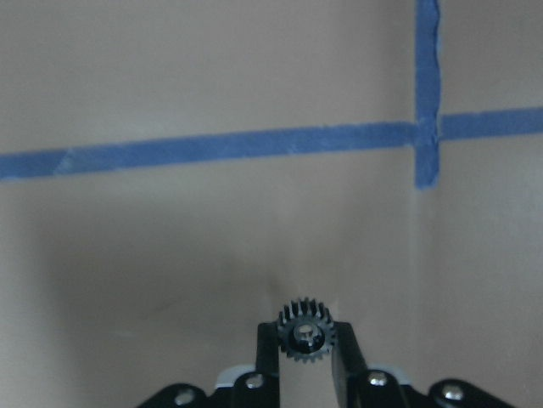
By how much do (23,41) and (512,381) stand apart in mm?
246

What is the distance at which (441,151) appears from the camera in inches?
6.04

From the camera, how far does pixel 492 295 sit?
6.63 inches

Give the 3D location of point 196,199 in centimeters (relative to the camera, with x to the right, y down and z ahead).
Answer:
(-3.1, -0.2, 15.6)

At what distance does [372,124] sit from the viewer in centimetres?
15.0

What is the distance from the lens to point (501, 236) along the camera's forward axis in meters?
0.162

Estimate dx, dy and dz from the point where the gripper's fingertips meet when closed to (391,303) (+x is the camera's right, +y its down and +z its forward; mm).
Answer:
(38, -16, 8)

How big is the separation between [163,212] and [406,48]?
11.1cm

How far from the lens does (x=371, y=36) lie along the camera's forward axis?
0.143 meters

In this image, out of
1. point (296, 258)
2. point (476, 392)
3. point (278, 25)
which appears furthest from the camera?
point (296, 258)

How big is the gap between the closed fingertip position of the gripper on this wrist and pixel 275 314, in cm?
1.8

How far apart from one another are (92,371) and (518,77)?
0.211 metres

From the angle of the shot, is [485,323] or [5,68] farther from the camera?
[485,323]

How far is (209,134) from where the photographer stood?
0.491ft

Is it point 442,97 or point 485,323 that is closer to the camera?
point 442,97

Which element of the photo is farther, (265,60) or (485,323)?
(485,323)

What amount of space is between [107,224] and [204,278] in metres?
0.044

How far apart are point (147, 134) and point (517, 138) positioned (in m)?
0.143

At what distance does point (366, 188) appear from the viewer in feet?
0.512

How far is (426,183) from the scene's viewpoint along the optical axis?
15.6cm

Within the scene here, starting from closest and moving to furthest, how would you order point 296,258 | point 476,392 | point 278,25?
point 476,392, point 278,25, point 296,258

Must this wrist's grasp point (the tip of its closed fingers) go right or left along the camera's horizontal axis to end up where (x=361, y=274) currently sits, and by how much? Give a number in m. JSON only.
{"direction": "right", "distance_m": 0.024}

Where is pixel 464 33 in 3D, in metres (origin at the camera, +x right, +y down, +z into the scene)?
(0.070, -0.063, 0.143)

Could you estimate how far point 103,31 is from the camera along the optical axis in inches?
5.53

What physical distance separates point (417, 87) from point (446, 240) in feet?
0.205

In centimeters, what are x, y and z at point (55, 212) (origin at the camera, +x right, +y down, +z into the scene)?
(-8.6, 0.3, 15.5)
